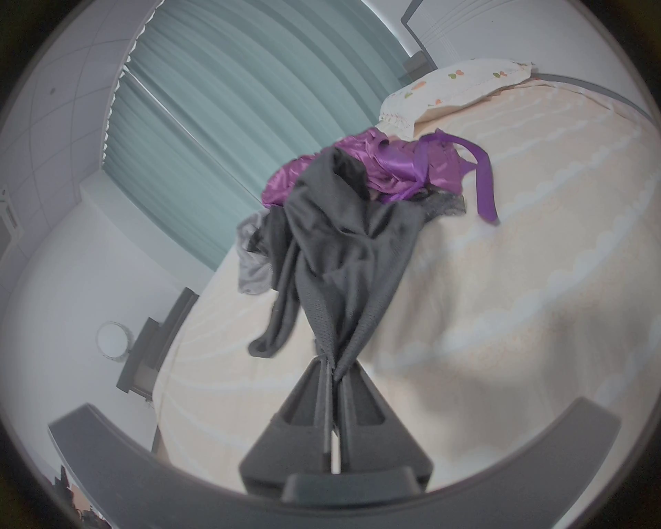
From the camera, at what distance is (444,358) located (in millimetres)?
94

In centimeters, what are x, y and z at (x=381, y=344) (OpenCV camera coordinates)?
(4.0, 6.3, 12.9)

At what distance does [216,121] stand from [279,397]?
5.994 feet

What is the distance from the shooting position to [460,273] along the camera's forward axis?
0.392 ft

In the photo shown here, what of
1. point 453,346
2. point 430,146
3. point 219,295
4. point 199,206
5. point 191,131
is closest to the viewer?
point 453,346

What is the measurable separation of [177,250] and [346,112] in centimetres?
275.0

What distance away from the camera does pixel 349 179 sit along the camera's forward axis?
8.43 inches

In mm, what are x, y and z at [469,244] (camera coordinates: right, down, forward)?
(118, -17, 126)

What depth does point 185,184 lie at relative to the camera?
4.830ft

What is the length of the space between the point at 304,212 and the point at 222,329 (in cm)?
35.5

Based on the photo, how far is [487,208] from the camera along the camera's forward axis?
12.6 cm

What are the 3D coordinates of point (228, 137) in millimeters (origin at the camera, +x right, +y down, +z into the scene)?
(-849, -1059, 1169)

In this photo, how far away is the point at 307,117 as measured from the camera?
3.479ft

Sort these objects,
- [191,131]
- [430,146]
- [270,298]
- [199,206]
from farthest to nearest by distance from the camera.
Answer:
[199,206] → [191,131] → [270,298] → [430,146]

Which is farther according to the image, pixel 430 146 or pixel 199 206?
pixel 199 206

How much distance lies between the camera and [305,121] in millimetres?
1080

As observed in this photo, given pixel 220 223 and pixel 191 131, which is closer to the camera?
pixel 191 131

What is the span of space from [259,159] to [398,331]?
1.640m

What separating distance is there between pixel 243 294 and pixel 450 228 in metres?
0.442

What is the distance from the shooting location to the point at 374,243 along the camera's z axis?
0.170 meters

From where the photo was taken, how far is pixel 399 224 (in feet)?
0.513

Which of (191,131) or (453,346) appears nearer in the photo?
(453,346)

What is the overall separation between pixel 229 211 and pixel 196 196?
43.8 cm
